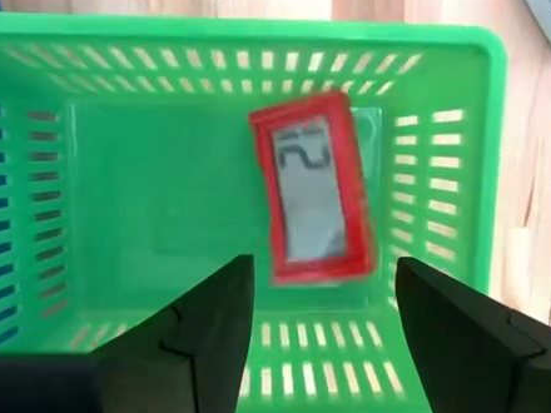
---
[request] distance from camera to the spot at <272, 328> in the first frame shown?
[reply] around 158 mm
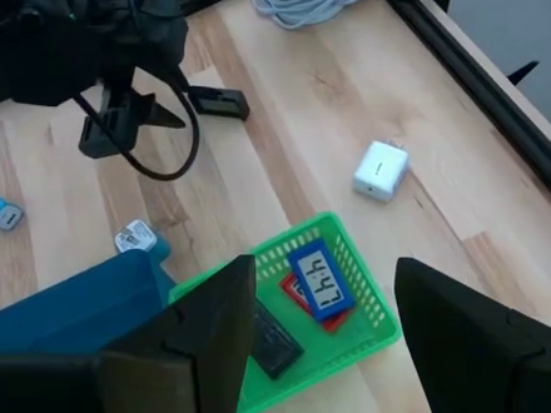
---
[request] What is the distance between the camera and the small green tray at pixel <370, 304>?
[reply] around 325 mm
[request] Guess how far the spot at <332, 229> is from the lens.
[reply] around 339 mm
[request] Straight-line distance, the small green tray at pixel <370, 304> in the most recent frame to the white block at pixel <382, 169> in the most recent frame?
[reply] around 125 mm
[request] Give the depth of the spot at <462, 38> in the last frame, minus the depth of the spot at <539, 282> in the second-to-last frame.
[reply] 267 mm
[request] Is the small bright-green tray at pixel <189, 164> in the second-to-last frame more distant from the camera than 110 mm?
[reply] yes
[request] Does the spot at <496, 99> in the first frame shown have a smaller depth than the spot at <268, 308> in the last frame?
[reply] yes
